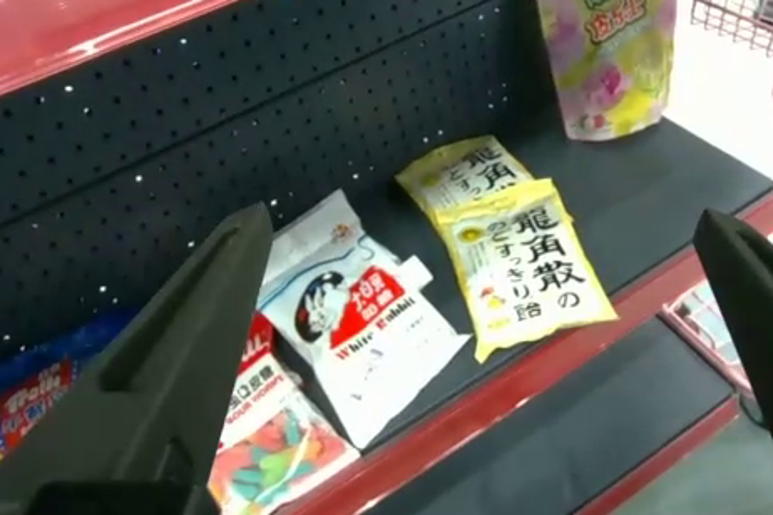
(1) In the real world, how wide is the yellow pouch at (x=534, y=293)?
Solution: 12.2 centimeters or so.
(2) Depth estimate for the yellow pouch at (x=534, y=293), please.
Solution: 51.8 centimeters from the camera.
